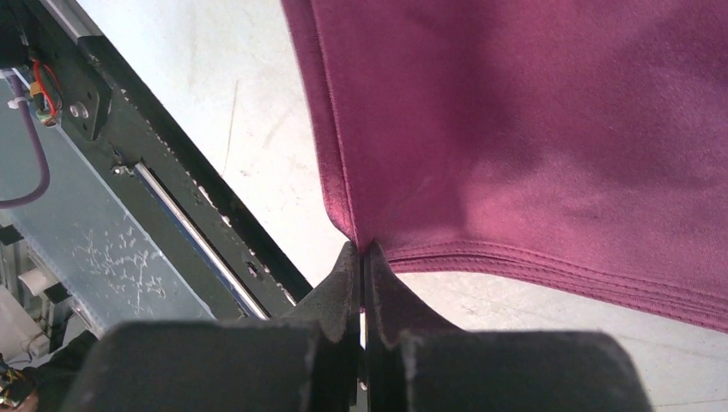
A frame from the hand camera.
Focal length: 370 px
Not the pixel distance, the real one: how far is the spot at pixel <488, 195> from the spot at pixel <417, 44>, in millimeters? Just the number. 70
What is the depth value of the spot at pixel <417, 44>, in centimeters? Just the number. 14.2
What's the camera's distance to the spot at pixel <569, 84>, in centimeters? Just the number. 13.3
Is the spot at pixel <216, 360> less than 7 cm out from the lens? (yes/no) yes
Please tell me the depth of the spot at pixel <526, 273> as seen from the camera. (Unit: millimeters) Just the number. 171
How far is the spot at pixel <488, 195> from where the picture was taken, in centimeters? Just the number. 16.4
